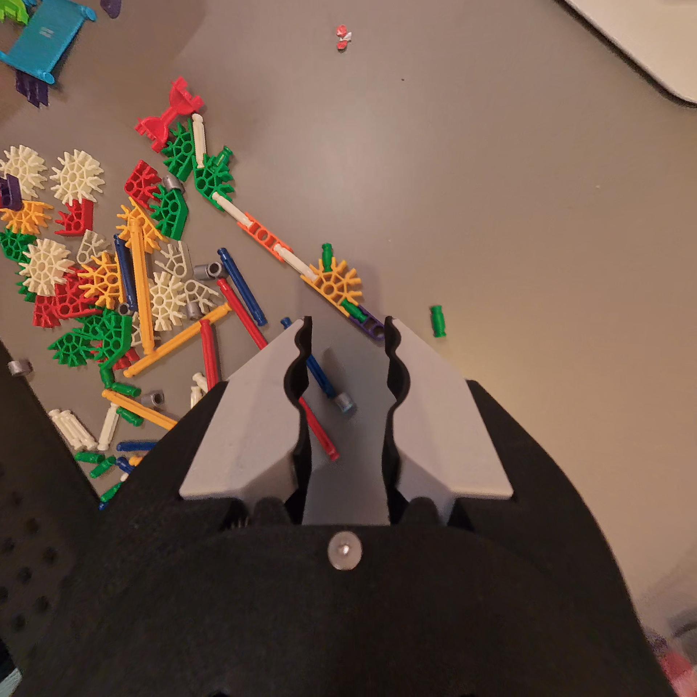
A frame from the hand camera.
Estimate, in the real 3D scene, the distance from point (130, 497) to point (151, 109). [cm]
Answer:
25.0 cm
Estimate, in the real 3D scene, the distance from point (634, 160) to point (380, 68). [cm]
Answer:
14.6 cm
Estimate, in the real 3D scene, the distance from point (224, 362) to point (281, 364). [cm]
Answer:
10.5 cm
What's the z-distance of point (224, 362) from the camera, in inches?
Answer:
7.4 in
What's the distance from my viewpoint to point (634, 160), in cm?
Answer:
14.9 cm
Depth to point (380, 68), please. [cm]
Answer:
17.1 cm
